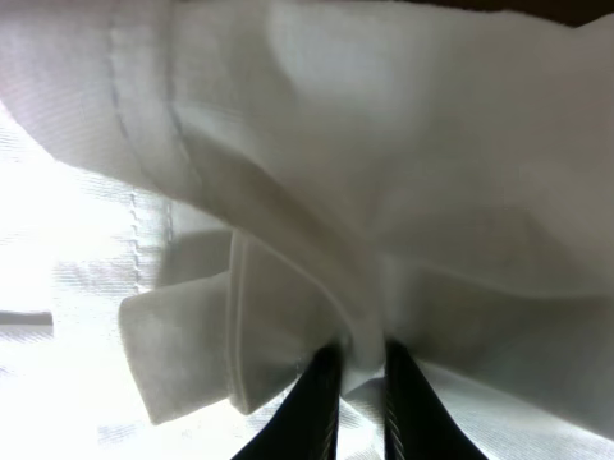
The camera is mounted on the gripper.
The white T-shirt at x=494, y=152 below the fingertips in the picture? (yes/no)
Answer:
No.
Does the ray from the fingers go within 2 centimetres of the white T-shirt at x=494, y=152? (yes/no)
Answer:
no
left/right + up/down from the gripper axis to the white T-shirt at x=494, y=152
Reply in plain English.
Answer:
Go 2.8 centimetres right and 4.9 centimetres up.
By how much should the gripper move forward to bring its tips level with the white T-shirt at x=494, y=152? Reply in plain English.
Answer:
1.5 centimetres.
